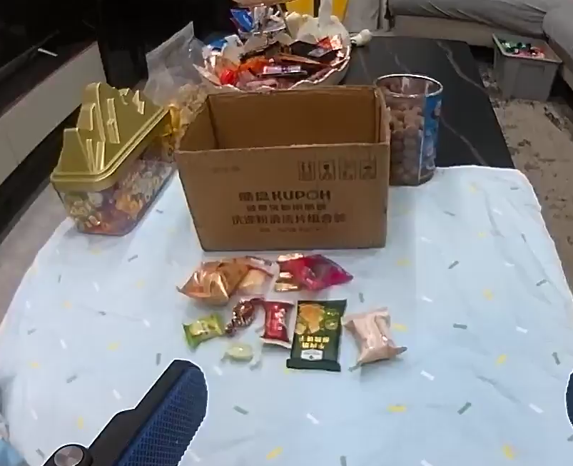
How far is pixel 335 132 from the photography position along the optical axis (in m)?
0.582

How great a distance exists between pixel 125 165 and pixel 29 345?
0.272m

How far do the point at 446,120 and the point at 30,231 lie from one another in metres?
1.378

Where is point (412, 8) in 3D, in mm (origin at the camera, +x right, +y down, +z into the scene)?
(540, -1051, 1796)

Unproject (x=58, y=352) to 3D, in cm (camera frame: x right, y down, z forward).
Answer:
(-28.1, 13.8, 46.7)

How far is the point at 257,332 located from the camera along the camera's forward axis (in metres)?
0.459

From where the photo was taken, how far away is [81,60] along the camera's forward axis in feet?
5.321

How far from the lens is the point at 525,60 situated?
152.2 cm

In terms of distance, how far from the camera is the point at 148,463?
3.29 inches

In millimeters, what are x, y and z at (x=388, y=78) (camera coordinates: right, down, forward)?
(140, -222, 594)

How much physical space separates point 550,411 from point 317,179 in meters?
0.332

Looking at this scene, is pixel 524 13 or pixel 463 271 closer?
pixel 463 271

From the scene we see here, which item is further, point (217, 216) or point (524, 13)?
point (524, 13)

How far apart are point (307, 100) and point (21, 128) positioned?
1312mm

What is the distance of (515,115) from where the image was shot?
1544 mm

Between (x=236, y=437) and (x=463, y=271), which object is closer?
(x=236, y=437)

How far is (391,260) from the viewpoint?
512 mm

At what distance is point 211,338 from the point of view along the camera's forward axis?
1.512ft

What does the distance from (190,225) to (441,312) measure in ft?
1.165

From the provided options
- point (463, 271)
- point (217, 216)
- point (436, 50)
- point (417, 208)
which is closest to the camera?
point (463, 271)

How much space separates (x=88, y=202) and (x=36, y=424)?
1.007 ft

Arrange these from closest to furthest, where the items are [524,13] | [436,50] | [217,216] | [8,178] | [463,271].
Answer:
[463,271]
[217,216]
[436,50]
[8,178]
[524,13]

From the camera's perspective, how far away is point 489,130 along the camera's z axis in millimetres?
723
